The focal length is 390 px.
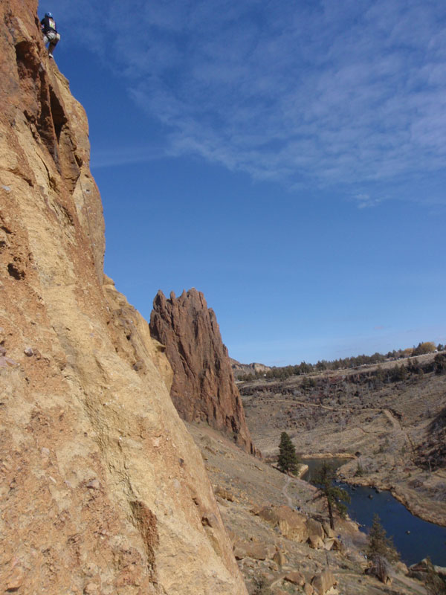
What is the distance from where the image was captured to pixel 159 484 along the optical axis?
611 centimetres

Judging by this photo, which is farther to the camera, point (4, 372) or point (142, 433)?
point (142, 433)

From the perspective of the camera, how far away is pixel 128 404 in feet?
21.4

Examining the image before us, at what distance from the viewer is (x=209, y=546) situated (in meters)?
6.63

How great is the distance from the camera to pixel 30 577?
4047 millimetres

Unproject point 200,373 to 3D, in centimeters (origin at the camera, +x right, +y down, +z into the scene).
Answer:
(-377, 1267, 6425)

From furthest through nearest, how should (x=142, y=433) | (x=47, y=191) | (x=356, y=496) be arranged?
(x=356, y=496)
(x=47, y=191)
(x=142, y=433)

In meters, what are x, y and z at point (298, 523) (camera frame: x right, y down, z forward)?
(5.25, 15.69, 26.88)

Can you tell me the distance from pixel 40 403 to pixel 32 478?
110 centimetres

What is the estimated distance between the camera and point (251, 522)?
78.1ft

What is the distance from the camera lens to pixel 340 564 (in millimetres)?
23125

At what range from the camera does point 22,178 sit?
6.86m

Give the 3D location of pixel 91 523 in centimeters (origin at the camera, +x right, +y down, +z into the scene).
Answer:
(-174, 298, 510)

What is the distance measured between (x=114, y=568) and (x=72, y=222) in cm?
653

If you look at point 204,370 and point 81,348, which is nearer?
point 81,348

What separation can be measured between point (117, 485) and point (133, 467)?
0.34 meters

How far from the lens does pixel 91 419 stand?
20.1 feet

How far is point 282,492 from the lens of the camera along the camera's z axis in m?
40.8

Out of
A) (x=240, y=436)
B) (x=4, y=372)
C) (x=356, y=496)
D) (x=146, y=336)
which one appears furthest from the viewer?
(x=240, y=436)

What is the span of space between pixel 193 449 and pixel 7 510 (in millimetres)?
6402

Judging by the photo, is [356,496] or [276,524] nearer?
[276,524]

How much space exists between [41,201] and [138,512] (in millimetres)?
5658

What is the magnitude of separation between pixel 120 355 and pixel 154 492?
10.5 ft
